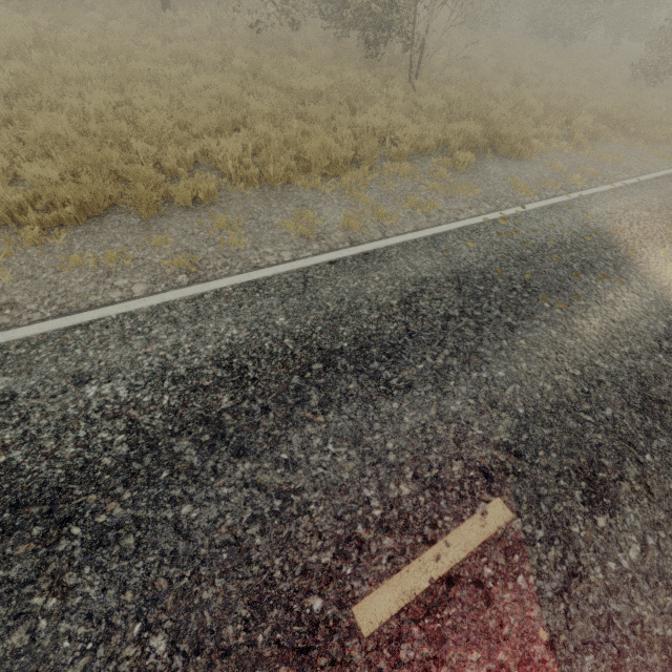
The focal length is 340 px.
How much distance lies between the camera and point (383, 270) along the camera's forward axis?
15.7 ft

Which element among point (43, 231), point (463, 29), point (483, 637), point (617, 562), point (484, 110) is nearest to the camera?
point (483, 637)

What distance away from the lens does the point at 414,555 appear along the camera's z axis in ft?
8.27

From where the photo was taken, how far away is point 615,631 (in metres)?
2.40

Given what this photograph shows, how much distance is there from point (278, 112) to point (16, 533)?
28.4 feet

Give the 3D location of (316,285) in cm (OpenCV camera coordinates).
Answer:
(-26, -67, 441)

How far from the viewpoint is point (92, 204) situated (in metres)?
4.83

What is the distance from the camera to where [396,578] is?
2.42 metres

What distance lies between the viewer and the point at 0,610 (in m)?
2.05

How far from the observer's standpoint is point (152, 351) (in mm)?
3428

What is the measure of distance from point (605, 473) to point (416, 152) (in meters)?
7.68

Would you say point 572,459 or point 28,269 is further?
point 28,269

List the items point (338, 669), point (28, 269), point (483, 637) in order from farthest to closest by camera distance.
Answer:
point (28, 269) → point (483, 637) → point (338, 669)

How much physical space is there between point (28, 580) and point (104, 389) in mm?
1436

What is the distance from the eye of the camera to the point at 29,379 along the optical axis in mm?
3074

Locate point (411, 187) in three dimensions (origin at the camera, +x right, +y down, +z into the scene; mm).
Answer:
(1560, -3087, 6980)

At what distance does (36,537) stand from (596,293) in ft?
22.4

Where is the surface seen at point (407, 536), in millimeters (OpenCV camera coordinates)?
(557, 1550, 2604)

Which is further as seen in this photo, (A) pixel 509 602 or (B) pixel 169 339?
(B) pixel 169 339

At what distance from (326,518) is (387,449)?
31.1 inches

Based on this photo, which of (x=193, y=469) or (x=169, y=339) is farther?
(x=169, y=339)

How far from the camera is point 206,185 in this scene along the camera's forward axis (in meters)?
5.44

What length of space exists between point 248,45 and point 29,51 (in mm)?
5957
